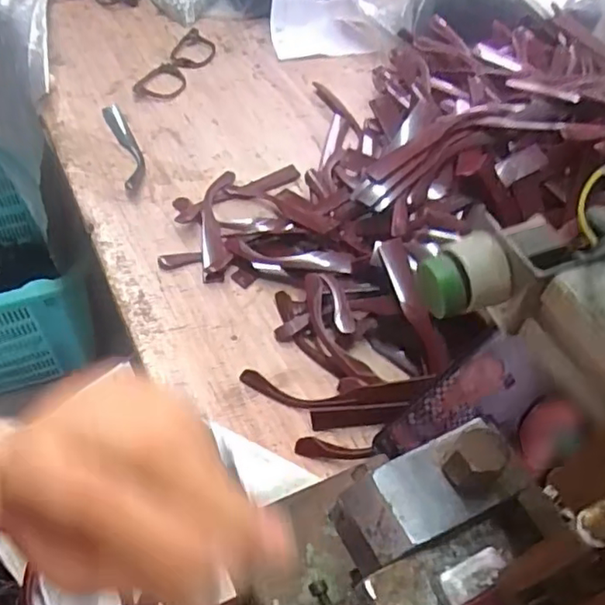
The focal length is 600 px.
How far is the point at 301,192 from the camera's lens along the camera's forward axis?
2.166 ft

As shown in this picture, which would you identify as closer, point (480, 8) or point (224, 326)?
point (224, 326)

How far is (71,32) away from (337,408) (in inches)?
28.34

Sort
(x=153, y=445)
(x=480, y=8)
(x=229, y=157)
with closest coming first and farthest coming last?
(x=153, y=445), (x=229, y=157), (x=480, y=8)

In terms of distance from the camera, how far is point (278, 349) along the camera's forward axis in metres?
0.53

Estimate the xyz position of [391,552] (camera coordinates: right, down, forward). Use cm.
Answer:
(3.2, 9.3, 22.4)

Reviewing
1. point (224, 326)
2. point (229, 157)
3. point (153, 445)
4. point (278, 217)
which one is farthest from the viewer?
point (229, 157)

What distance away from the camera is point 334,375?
20.34 inches

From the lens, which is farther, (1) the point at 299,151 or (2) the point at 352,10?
(2) the point at 352,10

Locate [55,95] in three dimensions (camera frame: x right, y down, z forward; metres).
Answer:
(-0.326, -0.273, 0.766)

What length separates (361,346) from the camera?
532 mm

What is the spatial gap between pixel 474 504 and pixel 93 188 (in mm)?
549

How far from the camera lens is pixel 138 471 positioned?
0.601 feet

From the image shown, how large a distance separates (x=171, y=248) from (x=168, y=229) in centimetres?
2.9

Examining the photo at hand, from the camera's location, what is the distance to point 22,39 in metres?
0.81

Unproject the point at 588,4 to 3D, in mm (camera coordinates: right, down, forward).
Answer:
(334, -353, 780)

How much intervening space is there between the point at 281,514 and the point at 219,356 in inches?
6.65

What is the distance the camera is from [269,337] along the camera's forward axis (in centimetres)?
53.1

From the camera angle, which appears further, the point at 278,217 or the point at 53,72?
the point at 53,72

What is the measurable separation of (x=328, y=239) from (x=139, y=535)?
417mm

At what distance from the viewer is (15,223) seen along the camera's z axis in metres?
1.67

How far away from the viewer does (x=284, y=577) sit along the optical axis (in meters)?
0.36

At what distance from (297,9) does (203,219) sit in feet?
1.50
